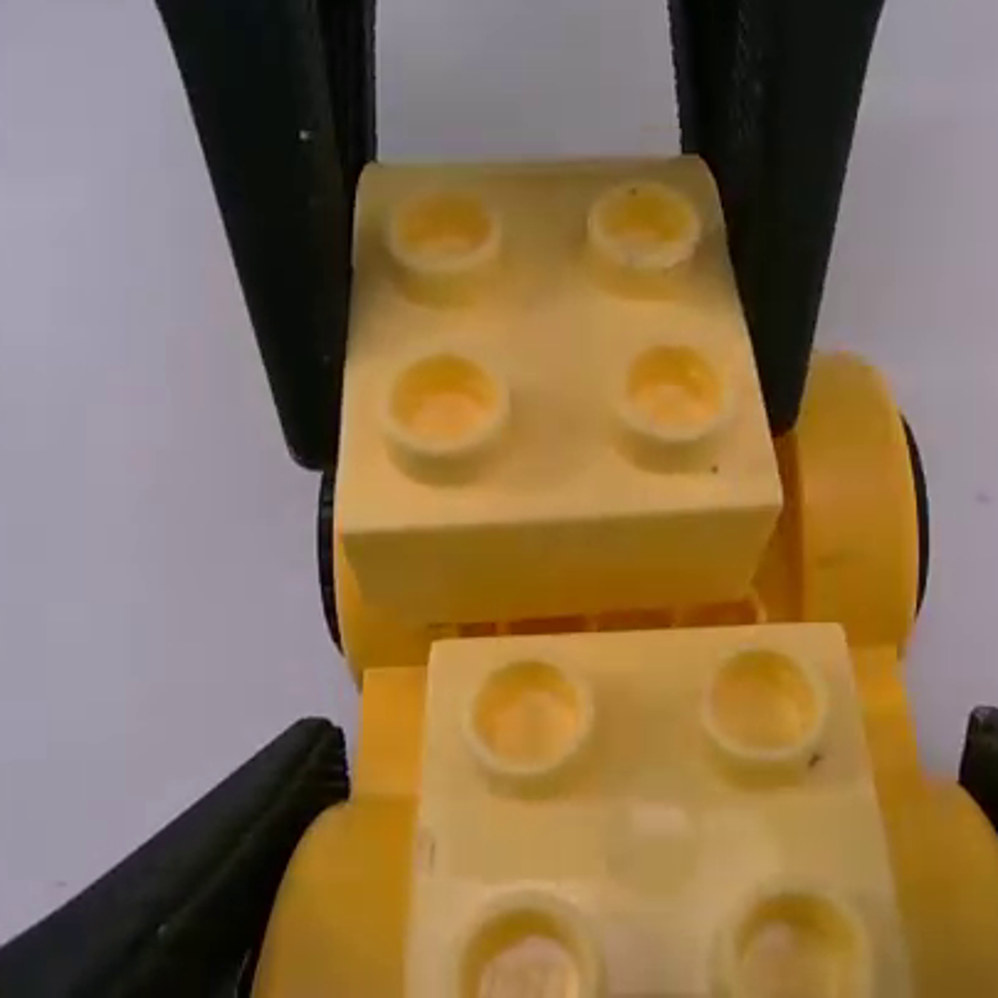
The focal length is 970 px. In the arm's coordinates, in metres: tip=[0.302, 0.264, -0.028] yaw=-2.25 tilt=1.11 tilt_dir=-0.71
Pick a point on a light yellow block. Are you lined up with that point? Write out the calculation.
Light yellow block: pixel (648, 818)
Going straight down, the gripper lands at: (649, 771)
Gap right in the image ≈ -0.002 m
Gap up in the image ≈ -0.012 m
Image right, in the arm's axes = (cos(yaw), sin(yaw)) = (cos(-2.25), sin(-2.25)) = (-0.628, -0.778)
Image up, in the arm's axes = (-sin(yaw), cos(yaw)) = (0.778, -0.628)
Move = gap right × image right + gap up × image up = -0.002 × (-0.628, -0.778) + (-0.012) × (0.778, -0.628) = (-0.008, 0.009) m
Goal = tip + move = (0.302, 0.264) + (-0.008, 0.009) = (0.294, 0.273) m
Length of the move = √((-0.008)² + 0.009²) = 0.012 m
Lined up (within 0.02 m)? 0.012 < 0.02, so yes
